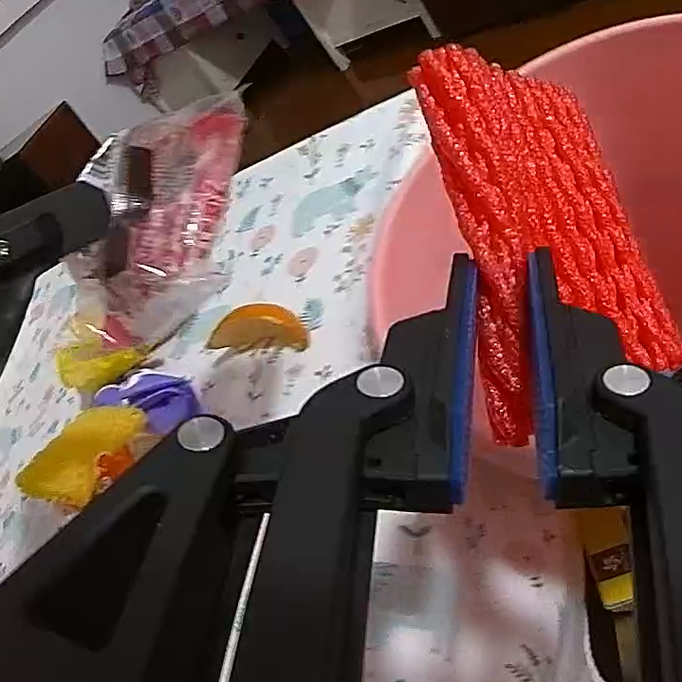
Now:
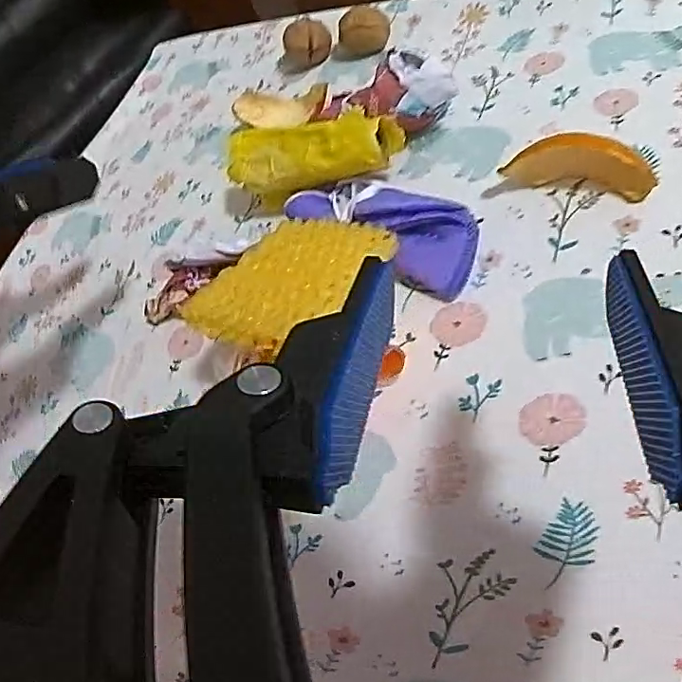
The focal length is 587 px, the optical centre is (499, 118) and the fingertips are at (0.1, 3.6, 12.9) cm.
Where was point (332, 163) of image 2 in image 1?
[108, 364]
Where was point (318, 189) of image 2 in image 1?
[113, 382]
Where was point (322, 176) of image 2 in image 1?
[113, 375]
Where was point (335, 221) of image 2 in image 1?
[113, 406]
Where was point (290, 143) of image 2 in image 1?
[85, 354]
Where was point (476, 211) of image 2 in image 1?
[210, 379]
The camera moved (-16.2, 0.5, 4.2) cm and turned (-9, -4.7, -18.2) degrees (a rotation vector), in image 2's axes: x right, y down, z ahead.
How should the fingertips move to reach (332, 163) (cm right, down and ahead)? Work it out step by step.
Match in image 1: (108, 364)
Lens distortion: too large to triangulate
Depth by eye ≈ 26.4 cm
Right of the camera ≈ -7.7 cm
Down from the camera ≈ 2.1 cm
From the fingertips = (right, down, depth) − fingertips = (-7.7, 2.1, 26.4) − (0.1, 3.6, 12.9) = (-7.8, -1.5, 13.5) cm
Between the fingers? no
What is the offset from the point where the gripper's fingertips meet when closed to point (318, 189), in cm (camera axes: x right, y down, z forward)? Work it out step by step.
Match in image 1: (113, 382)
Lens distortion: too large to triangulate
Depth by eye ≈ 27.9 cm
Right of the camera ≈ -9.0 cm
Down from the camera ≈ 3.5 cm
From the fingertips = (right, down, depth) − fingertips = (-9.0, 3.5, 27.9) − (0.1, 3.6, 12.9) = (-9.1, -0.1, 15.0) cm
Between the fingers? no
